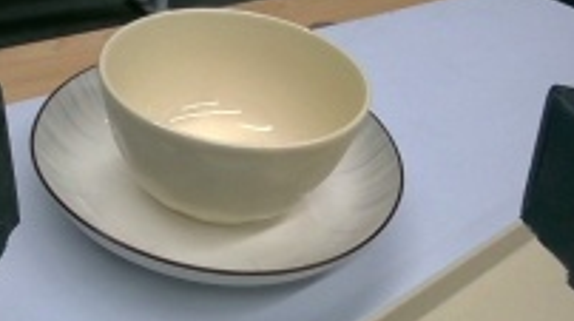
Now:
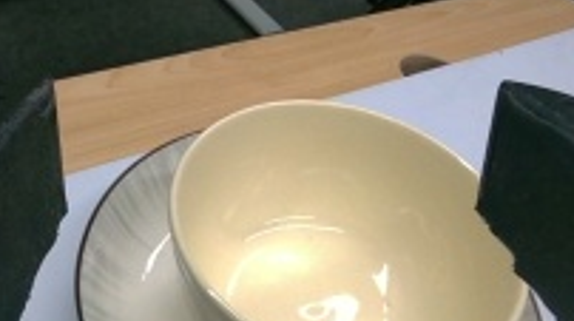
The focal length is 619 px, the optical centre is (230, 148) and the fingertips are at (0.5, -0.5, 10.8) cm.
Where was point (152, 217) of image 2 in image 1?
[91, 114]
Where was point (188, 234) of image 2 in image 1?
[121, 91]
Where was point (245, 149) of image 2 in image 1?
[166, 43]
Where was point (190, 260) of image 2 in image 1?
[126, 105]
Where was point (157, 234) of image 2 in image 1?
[96, 127]
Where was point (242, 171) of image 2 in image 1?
[165, 61]
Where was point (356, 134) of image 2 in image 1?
[259, 35]
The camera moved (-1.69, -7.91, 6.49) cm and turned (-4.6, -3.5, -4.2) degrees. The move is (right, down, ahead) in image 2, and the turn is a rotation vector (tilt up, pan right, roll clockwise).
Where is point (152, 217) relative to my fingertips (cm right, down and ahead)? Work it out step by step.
Match in image 1: (91, 114)
Lens distortion: small
Corrected for the turn = (91, 114) rotated by (4.6, 3.5, 4.2) degrees = (134, 56)
Shift in y = 56 - 217 = -161 px
Pixels from centre = 56 - 148 = -92 px
Depth = (focal length * move down - pixels from centre * move ahead) / shift = (619 * (-7.91) - (-92) * 6.49) / (-161) = (-4896.29 - (-597.08)) / (-161) = -4299.21 / (-161) = 26.7 cm
Right of the camera = (x - centre x) * depth / focal length = (152 - 230) * 26.7 / 619 = -3.4 cm
Down from the camera = (y - centre y) * depth / focal length = (217 - 148) * 26.7 / 619 = 3.0 cm
From the fingertips = (right, down, depth) - fingertips = (-3.4, 3.0, 26.7) - (0.5, -0.5, 10.8) = (-3.9, 3.5, 15.9) cm
Is that point where the fingertips would close? no
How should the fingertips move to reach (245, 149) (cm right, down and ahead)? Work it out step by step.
Match in image 1: (166, 43)
Lens distortion: small
Corrected for the turn = (166, 43) rotated by (4.6, 3.5, 4.2) degrees = (213, -11)
Shift in y = -11 - 149 = -160 px
Pixels from centre = -11 - 148 = -159 px
Depth = (focal length * move down - pixels from centre * move ahead) / shift = (619 * (-7.91) - (-159) * 6.49) / (-160) = (-4896.29 - (-1031.91)) / (-160) = -3864.38 / (-160) = 24.2 cm
Right of the camera = (x - centre x) * depth / focal length = (245 - 230) * 24.2 / 619 = 0.6 cm
Down from the camera = (y - centre y) * depth / focal length = (149 - 148) * 24.2 / 619 = 0.0 cm
From the fingertips = (right, down, depth) - fingertips = (0.6, 0.0, 24.2) - (0.5, -0.5, 10.8) = (0.1, 0.5, 13.4) cm
Is that point where the fingertips would close? no
